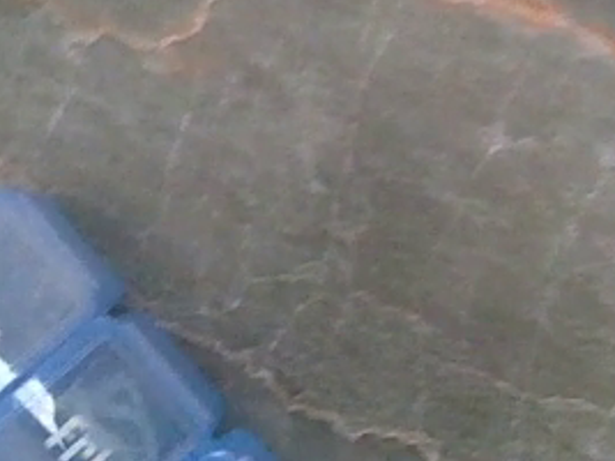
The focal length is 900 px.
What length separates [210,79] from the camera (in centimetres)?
17.0

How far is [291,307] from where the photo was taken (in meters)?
0.171

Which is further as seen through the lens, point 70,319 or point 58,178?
point 58,178

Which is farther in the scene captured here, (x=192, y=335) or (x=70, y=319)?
(x=192, y=335)

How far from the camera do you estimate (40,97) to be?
0.172 meters

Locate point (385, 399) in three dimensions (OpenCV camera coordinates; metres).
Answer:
(0.015, 0.031, 0.170)

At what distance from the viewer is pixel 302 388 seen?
171 millimetres

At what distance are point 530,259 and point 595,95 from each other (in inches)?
1.31

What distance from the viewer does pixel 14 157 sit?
173mm

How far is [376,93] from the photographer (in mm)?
168

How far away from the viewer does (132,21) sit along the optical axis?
0.171m

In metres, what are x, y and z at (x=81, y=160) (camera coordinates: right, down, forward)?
(-0.043, -0.014, 0.172)

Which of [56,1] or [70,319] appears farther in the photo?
[56,1]

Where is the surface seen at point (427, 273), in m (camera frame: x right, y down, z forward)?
(0.022, 0.008, 0.169)

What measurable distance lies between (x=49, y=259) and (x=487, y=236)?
78 mm

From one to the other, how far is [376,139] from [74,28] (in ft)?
0.201

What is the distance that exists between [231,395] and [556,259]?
0.066 m

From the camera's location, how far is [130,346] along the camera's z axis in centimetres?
15.2

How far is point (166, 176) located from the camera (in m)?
0.171

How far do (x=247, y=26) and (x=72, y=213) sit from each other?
0.048 m

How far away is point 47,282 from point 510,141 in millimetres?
86
